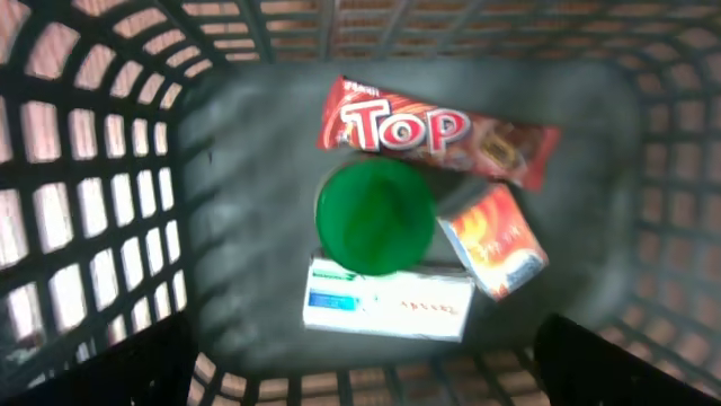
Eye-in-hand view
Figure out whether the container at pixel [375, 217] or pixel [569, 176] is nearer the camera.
The container at pixel [375, 217] is closest.

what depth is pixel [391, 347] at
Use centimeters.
Looks like 29.6 centimeters.

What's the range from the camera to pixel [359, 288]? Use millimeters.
It's about 273 millimeters away.

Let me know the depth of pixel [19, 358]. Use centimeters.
13.0 centimeters from the camera.

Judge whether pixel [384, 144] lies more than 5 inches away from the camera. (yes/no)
Yes

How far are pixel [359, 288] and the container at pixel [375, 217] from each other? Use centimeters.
My estimate is 9.4 centimeters.

